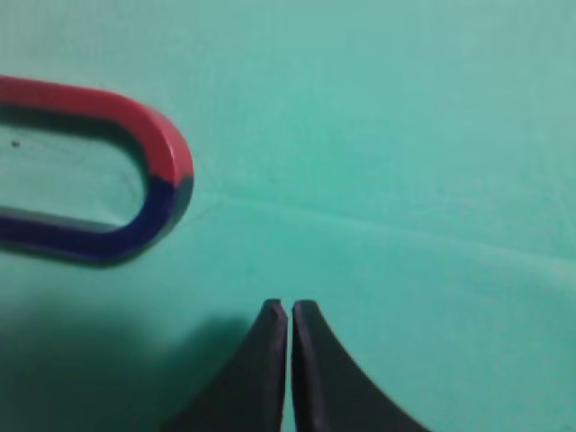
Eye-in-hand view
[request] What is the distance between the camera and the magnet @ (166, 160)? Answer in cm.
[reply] 16.7
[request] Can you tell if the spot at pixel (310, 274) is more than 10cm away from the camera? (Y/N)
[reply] Y
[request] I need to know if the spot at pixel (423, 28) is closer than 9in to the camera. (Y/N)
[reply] Y
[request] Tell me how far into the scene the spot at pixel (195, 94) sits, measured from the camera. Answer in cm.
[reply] 18.5
